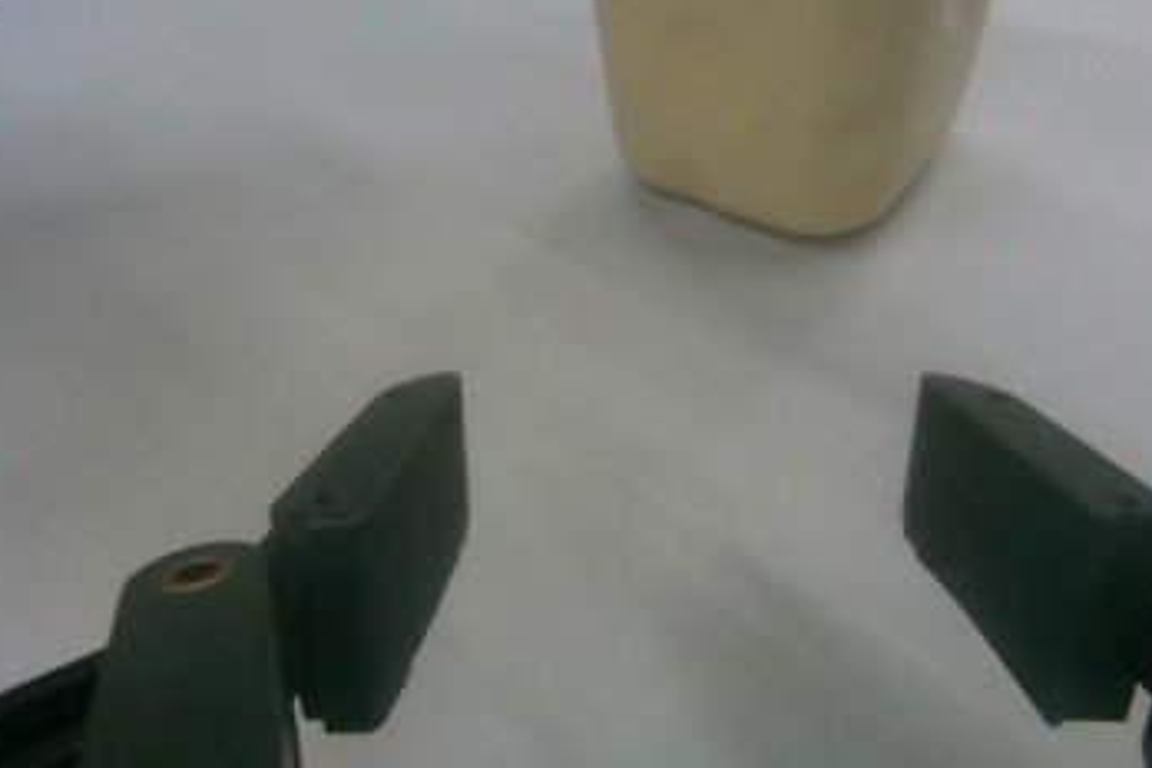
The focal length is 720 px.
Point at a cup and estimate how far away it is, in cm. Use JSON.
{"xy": [792, 87], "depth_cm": 15.7}
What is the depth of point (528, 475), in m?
0.157
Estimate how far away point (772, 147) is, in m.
0.171
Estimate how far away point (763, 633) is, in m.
0.130
